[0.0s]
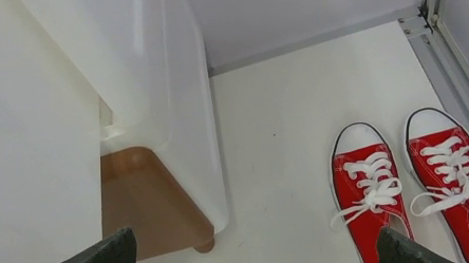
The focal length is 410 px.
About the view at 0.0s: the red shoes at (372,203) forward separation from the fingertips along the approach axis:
0.212 m.
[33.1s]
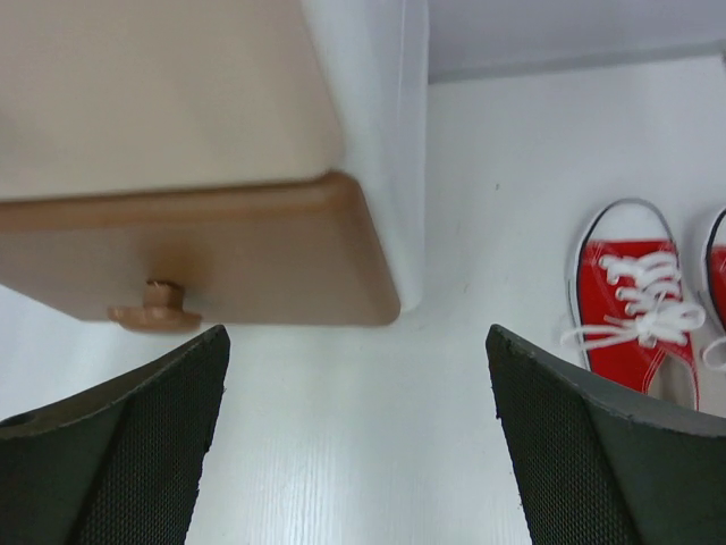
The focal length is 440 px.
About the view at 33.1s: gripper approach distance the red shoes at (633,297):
0.141 m.
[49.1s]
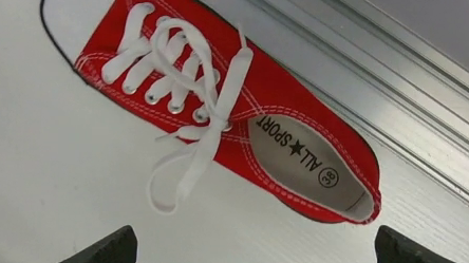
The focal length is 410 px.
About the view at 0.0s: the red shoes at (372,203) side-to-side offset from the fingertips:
Right 0.137 m.
